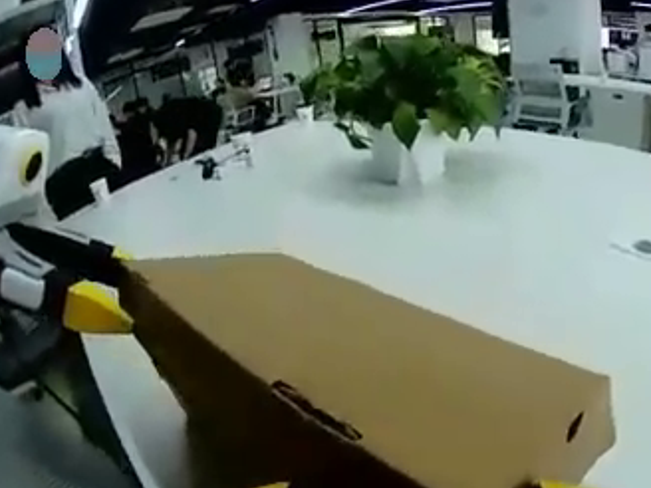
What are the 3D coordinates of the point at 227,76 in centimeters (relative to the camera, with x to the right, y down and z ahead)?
(-175.2, -286.1, 662.8)

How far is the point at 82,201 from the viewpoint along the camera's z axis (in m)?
1.58

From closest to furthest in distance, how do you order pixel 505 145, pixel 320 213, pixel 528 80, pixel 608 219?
1. pixel 608 219
2. pixel 320 213
3. pixel 505 145
4. pixel 528 80

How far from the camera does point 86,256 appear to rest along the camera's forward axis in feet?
0.97

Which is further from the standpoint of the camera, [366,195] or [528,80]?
[528,80]

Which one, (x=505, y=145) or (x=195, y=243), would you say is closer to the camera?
(x=195, y=243)

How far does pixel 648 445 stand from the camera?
20.6cm

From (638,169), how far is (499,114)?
1.206 ft

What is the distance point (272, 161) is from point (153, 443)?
3.272 feet

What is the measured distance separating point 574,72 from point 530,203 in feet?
16.75

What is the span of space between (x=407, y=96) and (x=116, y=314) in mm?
585

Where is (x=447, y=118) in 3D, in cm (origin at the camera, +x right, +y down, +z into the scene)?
(19.8, -22.0, 67.2)

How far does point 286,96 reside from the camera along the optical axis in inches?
235.44

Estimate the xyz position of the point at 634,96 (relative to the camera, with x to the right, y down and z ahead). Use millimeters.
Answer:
(2132, -1191, 2301)

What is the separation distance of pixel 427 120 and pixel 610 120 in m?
2.72

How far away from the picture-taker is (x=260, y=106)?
20.021 ft

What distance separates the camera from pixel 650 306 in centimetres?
33.8

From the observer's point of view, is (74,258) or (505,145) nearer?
(74,258)

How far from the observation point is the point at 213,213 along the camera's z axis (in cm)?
89.7

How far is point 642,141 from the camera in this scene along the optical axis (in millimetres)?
2383

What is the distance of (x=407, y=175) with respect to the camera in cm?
78.5

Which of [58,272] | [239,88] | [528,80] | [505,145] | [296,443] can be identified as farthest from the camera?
[239,88]

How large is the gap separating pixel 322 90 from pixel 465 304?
1.616ft
